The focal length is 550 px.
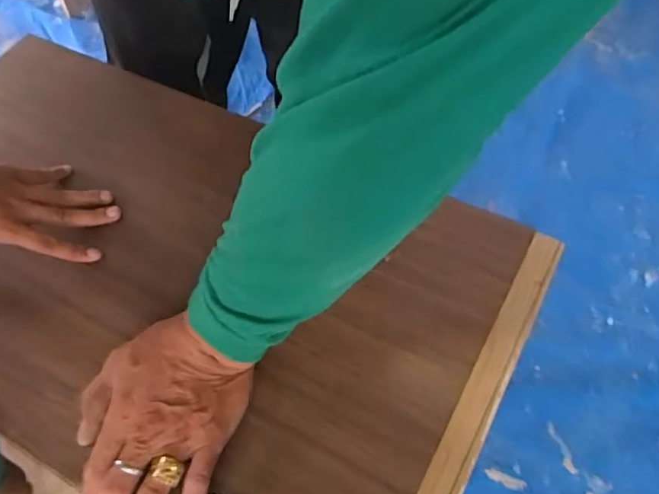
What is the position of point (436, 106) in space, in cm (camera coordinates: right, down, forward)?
(3.6, -4.8, 20.1)

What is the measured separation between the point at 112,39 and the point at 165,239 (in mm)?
355

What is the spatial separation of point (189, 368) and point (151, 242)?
0.162m

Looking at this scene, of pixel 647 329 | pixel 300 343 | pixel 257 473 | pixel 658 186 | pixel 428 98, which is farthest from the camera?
pixel 658 186

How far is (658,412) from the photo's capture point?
111.5 cm

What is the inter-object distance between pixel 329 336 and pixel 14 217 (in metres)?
0.302

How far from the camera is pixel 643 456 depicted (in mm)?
1066

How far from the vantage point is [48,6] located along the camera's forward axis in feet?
6.035

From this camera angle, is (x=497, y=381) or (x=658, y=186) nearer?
(x=497, y=381)

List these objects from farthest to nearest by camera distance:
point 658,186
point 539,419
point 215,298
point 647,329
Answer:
point 658,186
point 647,329
point 539,419
point 215,298

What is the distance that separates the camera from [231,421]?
41.4cm

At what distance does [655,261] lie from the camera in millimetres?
1312

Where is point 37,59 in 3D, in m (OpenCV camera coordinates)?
(-0.351, -0.223, 0.657)

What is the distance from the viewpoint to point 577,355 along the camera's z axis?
1196 millimetres

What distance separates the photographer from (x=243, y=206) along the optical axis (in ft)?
1.029

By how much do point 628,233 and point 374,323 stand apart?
1075mm

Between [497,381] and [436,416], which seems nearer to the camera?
[436,416]

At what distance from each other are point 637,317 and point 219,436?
110.2cm

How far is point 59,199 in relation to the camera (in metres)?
0.521

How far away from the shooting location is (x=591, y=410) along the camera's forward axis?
111.7 centimetres

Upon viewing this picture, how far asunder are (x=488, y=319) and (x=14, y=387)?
404 millimetres

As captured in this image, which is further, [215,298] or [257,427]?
[257,427]

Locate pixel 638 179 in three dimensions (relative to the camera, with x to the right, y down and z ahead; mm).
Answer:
(748, -158, 1451)
